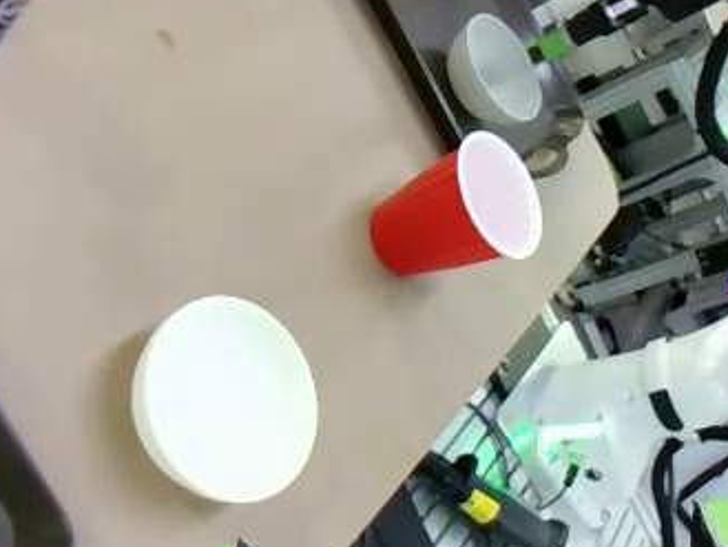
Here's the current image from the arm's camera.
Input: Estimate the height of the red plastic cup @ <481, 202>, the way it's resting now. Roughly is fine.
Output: 109 millimeters
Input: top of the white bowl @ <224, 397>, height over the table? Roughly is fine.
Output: 50 millimeters
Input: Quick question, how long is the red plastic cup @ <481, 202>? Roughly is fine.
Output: 126 millimeters
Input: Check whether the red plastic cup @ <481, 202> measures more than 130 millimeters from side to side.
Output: No
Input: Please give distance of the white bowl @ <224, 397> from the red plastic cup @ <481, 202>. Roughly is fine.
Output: 241 millimeters
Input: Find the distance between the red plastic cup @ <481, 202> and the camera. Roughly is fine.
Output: 574 millimeters
